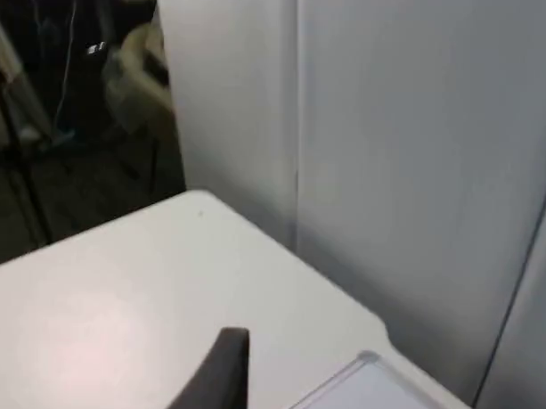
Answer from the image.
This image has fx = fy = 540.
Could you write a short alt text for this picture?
A white tabletop stands beside pale grey panels, with a dark, cluttered area behind it.
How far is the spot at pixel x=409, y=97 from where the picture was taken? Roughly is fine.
664 mm
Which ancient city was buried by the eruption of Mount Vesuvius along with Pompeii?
Herculaneum
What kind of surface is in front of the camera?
A smooth white tabletop
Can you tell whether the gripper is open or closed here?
No, only one dark piece shows at the bottom edge, so I can't tell whether it's open or closed.
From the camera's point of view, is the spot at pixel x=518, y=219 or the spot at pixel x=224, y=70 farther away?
the spot at pixel x=224, y=70
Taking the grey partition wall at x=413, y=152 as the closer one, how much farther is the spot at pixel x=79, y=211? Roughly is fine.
1775 mm
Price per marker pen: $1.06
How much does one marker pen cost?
$1.06
